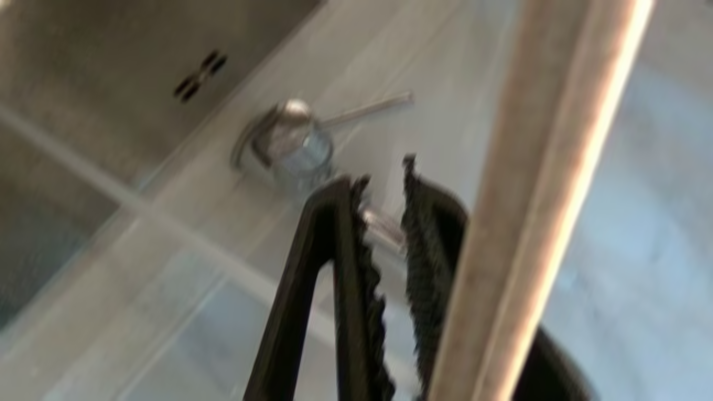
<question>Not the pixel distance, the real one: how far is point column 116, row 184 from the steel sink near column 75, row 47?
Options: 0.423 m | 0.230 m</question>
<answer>0.230 m</answer>
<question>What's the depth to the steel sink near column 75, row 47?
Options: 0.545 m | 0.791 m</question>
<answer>0.545 m</answer>
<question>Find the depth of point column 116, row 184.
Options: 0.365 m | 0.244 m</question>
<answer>0.365 m</answer>
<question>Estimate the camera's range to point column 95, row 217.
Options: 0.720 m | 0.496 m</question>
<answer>0.496 m</answer>
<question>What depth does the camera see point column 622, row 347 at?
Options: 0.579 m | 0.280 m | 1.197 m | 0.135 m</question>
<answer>0.579 m</answer>
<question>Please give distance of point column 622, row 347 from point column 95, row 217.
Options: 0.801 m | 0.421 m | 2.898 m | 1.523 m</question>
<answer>0.421 m</answer>
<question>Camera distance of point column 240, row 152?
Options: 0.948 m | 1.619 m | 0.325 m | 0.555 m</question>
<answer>0.555 m</answer>
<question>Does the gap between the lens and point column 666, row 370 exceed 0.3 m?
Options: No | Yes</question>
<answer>Yes</answer>
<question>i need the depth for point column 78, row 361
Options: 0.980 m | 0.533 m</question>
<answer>0.533 m</answer>
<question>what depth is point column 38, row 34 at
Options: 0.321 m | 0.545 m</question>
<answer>0.545 m</answer>
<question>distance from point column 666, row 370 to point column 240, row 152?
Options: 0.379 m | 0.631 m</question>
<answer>0.379 m</answer>
